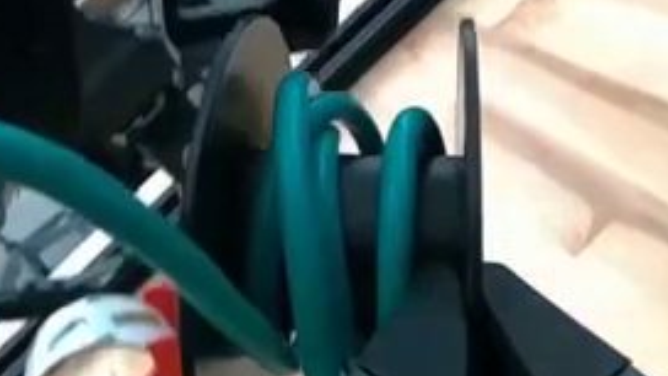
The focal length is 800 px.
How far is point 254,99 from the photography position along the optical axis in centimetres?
12.0

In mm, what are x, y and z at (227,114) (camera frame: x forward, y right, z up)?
(113, -15, 11)

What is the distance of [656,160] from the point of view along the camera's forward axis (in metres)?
0.349

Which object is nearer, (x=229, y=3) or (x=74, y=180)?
(x=74, y=180)

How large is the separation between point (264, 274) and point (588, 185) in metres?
0.293

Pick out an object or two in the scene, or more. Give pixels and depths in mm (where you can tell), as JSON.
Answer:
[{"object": "thin teal cord", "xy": [399, 219]}, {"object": "small spool", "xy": [256, 148], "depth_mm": 119}]

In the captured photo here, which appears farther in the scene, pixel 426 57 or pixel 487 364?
pixel 426 57

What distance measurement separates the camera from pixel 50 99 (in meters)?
0.133

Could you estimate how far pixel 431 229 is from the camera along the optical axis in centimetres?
10.2

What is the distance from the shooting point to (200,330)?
0.105 m

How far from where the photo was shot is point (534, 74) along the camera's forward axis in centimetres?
46.7

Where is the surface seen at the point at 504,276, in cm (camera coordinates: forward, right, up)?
(9.4, 2.1, -1.1)

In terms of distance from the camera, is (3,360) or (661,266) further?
(3,360)

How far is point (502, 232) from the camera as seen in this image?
391 mm

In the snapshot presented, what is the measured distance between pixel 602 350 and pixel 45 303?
59.6 cm

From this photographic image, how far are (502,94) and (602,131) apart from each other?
9.7cm

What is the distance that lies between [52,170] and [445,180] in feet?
0.160

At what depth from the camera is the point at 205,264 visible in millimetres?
96
